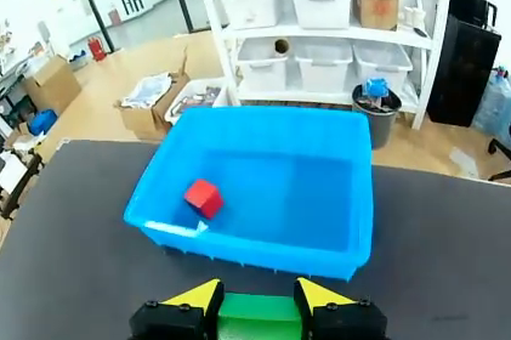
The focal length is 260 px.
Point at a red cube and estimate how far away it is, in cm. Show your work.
Pixel: (202, 197)
Edge pixels: (192, 186), (217, 209)
Apparent size = sqrt((217 - 192)**2 + (209 - 186)**2) = 34 px
Physical size ~ 3.8 cm
Depth = focal length * physical size / apparent size = 260 * 3.8 / 34 = 29.1 cm
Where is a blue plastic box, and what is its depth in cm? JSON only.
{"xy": [288, 168], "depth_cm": 31.4}
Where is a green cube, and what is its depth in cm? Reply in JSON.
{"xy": [257, 334], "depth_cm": 8.8}
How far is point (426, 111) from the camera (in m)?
1.37
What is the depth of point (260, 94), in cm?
143.3
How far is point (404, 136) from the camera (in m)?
1.26
